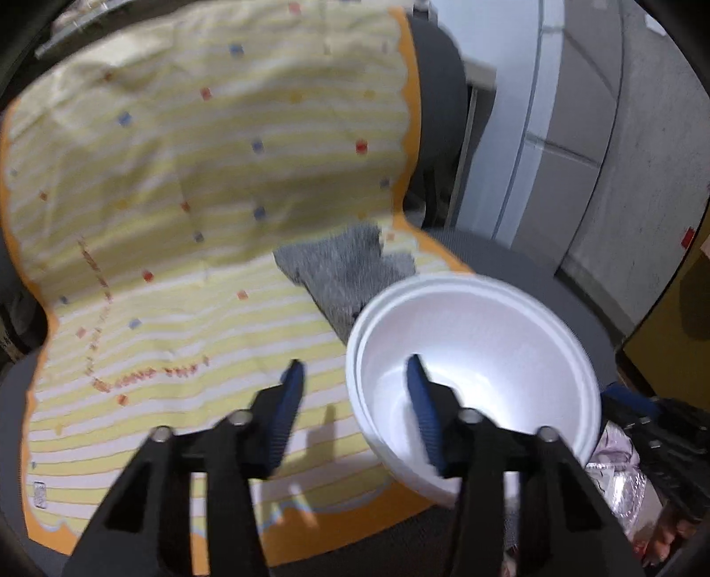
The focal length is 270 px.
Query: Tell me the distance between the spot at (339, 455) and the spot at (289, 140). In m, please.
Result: 0.296 metres
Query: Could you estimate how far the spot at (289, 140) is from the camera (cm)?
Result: 25.5 centimetres
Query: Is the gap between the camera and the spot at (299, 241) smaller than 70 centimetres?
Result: yes
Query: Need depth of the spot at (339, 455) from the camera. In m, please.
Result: 0.152 metres
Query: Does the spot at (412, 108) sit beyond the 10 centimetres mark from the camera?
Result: yes
